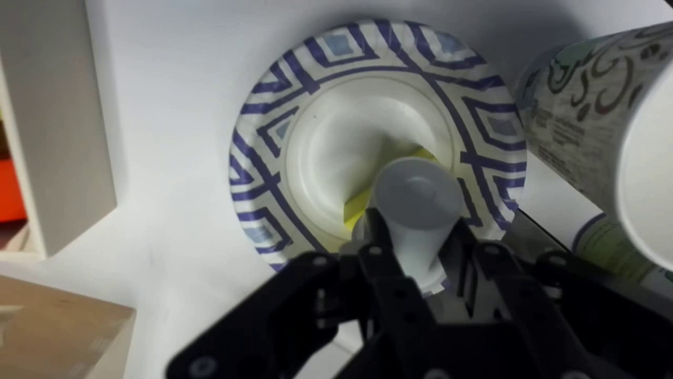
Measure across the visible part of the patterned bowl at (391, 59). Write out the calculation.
Actual size ≈ 14.3 cm
Opposite edges: (229, 157), (518, 118)
Size in the image = √((518 - 229)² + (157 - 118)²) = 292 px
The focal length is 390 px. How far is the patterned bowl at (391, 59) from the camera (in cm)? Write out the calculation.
Distance from the camera = focal length · actual size / size in the image = 390 · 14.3 / 292 = 19.1 cm
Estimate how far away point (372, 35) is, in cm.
17.4
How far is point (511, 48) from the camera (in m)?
0.21
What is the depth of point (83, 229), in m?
0.20
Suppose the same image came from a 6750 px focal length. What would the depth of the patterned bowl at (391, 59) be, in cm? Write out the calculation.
Distance from the camera = focal length · actual size / size in the image = 6750 · 14.3 / 292 = 330.6 cm
